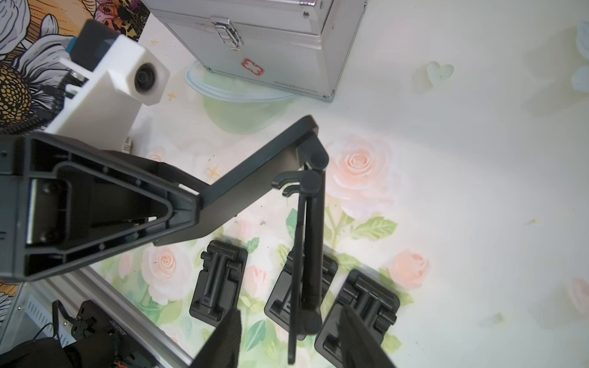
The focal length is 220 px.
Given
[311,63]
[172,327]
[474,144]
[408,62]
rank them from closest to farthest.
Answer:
[311,63] < [474,144] < [408,62] < [172,327]

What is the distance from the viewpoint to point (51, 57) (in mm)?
401

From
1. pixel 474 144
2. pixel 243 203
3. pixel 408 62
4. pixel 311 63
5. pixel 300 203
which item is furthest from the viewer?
pixel 408 62

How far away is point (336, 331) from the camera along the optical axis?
282mm

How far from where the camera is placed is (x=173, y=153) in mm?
409

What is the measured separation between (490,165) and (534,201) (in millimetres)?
59

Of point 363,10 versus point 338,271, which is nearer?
point 338,271

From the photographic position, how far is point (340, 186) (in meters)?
0.33

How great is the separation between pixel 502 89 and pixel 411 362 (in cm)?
35.0

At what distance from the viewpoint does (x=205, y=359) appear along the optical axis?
0.06m

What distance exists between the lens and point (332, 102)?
13.61 inches

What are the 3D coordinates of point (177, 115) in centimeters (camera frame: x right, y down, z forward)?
(-22.6, -12.2, 41.8)

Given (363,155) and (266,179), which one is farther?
(363,155)

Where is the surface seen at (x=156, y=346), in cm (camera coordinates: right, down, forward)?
(-23.4, 25.8, 35.5)

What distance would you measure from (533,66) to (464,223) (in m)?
0.21

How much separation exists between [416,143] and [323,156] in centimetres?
24.1

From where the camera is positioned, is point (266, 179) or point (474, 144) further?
point (474, 144)

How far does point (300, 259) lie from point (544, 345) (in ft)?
1.10

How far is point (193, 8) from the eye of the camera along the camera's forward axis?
0.842ft

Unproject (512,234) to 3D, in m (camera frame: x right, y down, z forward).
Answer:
(0.265, 0.057, 0.268)

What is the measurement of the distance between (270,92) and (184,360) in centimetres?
43.9

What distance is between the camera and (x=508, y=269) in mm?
264

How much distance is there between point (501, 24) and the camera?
30.4 centimetres
